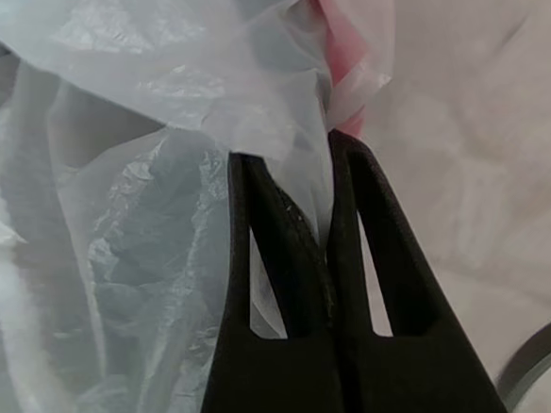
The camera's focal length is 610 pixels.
Estimate depth: pixel [512, 143]. Roughly is fine.
Answer: 35cm.
Estimate depth: pixel [547, 398]. Roughly is fine.
Answer: 42cm.
Estimate depth: pixel [409, 63]. Roughly is fine.
Answer: 34cm.
Estimate depth: pixel [540, 327]. Roughly is fine.
Answer: 40cm.
Estimate depth: pixel [542, 266]. Roughly is fine.
Answer: 38cm.
Estimate depth: pixel [392, 148]. Roughly is fine.
Answer: 37cm.
